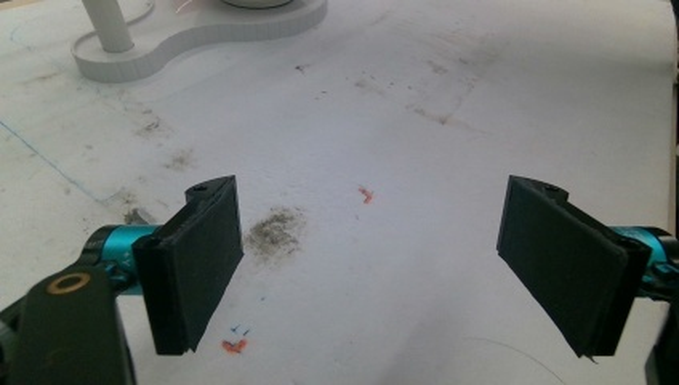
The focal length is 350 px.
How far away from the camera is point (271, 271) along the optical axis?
157 mm

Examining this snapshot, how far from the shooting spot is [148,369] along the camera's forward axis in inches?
4.98

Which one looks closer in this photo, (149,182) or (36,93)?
(149,182)

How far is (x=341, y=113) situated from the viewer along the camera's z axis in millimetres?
241

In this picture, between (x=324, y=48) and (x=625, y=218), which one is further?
(x=324, y=48)

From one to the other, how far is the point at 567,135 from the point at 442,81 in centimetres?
10.0

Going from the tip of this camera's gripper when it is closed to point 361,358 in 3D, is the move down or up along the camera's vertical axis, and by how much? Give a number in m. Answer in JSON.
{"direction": "down", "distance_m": 0.057}

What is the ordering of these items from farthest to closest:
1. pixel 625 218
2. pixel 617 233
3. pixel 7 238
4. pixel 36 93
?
pixel 36 93 > pixel 625 218 > pixel 7 238 > pixel 617 233

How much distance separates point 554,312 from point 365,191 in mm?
121

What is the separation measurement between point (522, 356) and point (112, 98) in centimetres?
27.6

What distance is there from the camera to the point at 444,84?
279mm

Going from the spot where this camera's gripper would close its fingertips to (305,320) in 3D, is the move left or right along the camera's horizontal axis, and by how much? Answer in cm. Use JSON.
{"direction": "left", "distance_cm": 2.4}

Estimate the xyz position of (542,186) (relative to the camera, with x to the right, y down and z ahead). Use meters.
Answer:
(0.055, -0.002, 0.094)

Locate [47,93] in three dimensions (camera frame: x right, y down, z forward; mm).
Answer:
(-193, -65, 228)

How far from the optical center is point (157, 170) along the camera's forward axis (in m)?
0.191

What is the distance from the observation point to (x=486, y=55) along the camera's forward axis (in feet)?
1.049

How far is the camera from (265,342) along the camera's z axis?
13.7 cm

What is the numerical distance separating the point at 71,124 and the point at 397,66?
9.28 inches

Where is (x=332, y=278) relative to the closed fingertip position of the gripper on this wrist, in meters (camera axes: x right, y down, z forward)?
(-0.013, 0.031, 0.044)

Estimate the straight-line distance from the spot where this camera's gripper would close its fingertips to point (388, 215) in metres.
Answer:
0.073

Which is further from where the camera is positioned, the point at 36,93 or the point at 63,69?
the point at 63,69

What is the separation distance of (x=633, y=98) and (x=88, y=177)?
0.402m

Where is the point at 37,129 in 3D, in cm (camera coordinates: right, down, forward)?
(-18.0, -3.8, 20.5)

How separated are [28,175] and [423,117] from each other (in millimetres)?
236

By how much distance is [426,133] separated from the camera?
0.234m

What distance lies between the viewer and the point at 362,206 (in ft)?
0.613

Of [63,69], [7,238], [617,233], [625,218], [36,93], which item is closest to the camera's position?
[617,233]
